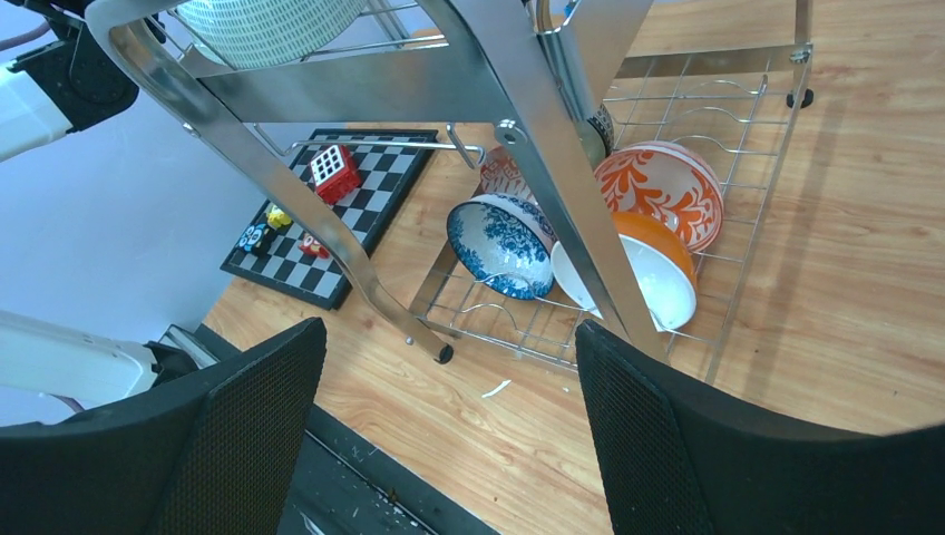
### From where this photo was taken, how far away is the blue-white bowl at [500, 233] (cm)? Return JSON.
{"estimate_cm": 49.6}

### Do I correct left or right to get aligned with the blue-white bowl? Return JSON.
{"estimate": "right"}

